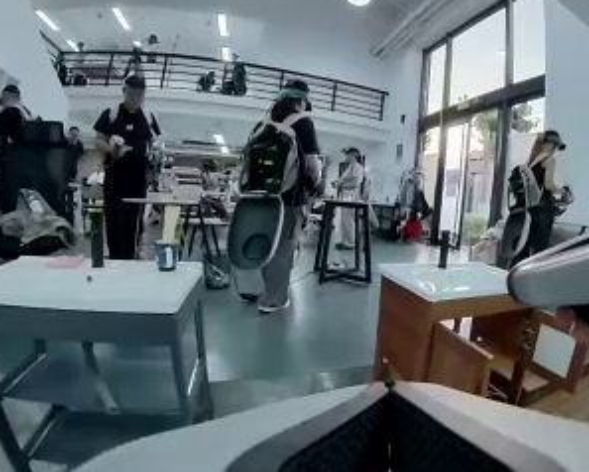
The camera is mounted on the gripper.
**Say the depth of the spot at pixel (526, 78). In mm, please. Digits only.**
3054

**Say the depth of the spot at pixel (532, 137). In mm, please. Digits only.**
3036

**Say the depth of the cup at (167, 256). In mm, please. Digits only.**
975

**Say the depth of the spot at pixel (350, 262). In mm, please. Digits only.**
3312

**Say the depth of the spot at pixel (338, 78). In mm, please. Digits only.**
6523

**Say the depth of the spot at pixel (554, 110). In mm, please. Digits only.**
2396

